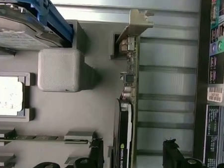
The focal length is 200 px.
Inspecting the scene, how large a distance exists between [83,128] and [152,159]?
0.107m

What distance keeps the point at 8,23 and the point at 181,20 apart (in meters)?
0.217

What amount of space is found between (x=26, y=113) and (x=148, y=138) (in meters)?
0.169

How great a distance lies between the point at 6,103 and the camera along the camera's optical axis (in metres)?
0.258

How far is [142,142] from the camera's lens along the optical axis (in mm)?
273

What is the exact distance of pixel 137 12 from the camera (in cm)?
14.7

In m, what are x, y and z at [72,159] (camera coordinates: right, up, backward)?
(-0.053, -0.101, -0.262)

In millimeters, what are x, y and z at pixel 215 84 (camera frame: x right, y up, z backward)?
(128, -1, -233)

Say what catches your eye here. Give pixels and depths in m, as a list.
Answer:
- gpu (126, 109): 0.195 m
- hard drive (9, 29): 0.165 m
- thin RAM stick (34, 138): 0.253 m
- processor (6, 95): 0.258 m
- blue carrier (39, 0): 0.130 m
- grey block (61, 69): 0.129 m

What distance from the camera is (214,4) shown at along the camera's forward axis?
0.242 metres

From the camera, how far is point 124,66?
26.8 cm

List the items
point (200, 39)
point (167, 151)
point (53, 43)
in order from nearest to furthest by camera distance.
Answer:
1. point (167, 151)
2. point (53, 43)
3. point (200, 39)

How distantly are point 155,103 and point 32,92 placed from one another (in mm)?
170

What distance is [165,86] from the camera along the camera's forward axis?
0.887ft

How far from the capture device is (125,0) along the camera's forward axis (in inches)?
10.71

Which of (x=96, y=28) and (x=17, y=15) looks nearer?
(x=17, y=15)

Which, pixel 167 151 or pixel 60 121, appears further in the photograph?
pixel 60 121

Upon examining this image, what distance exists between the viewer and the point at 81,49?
0.817 ft
